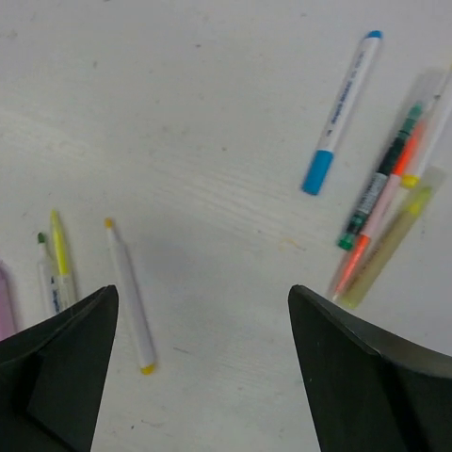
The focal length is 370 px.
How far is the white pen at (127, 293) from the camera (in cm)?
26.4
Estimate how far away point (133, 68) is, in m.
0.256
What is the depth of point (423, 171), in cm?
26.3
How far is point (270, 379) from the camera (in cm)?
27.0
